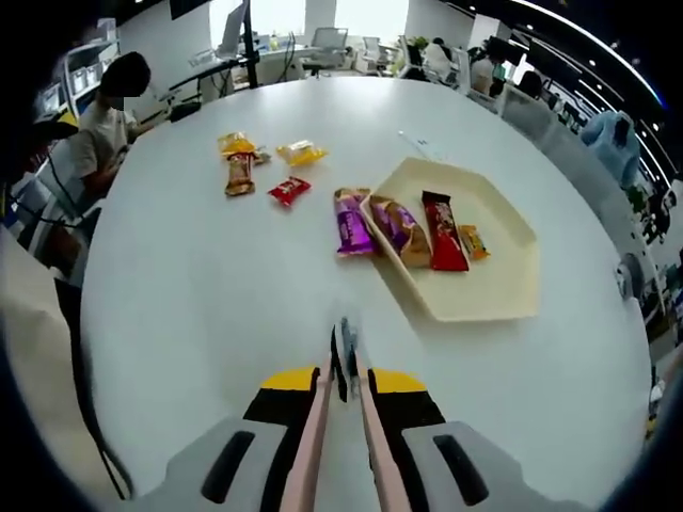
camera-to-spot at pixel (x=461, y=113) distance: 18.8 inches
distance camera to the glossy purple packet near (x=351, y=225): 7.8 inches
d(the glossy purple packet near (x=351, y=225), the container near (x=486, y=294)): 5.7 inches
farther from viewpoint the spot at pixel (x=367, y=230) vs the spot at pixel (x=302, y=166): The spot at pixel (x=302, y=166)
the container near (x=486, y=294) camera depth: 7.2 inches
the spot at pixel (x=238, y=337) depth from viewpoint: 6.2 inches
